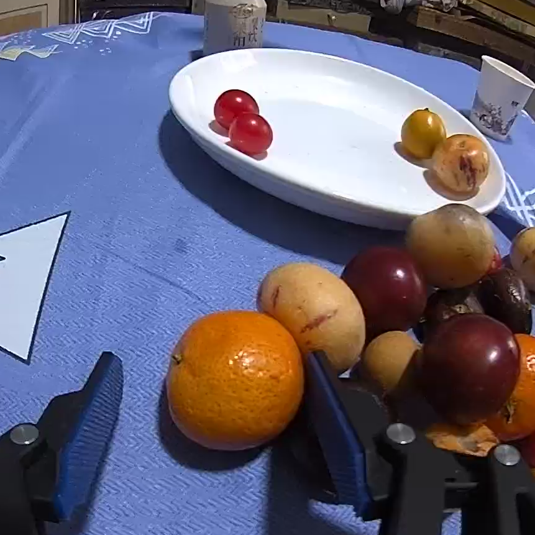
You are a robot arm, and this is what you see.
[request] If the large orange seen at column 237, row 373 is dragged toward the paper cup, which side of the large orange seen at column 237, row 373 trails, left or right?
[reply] Left.
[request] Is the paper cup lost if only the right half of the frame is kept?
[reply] No.
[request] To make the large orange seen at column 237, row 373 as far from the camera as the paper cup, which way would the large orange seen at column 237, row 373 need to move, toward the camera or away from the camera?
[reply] Away from the camera.
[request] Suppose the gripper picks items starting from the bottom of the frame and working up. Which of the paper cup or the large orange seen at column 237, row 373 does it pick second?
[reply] The paper cup.
